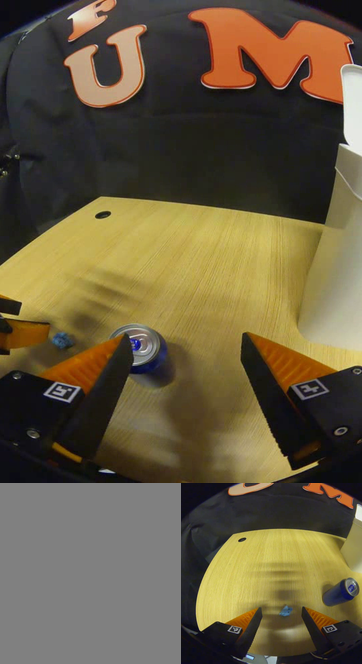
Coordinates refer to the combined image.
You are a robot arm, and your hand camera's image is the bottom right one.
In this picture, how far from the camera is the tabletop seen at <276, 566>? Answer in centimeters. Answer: about 23.1 centimeters
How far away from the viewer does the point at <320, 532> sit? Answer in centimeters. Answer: about 37.0 centimeters
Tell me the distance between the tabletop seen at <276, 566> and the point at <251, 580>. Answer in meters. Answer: about 0.084 meters
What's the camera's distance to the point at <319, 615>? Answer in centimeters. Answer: about 9.0 centimeters
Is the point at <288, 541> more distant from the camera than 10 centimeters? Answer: yes
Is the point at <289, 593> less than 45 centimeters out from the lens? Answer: yes
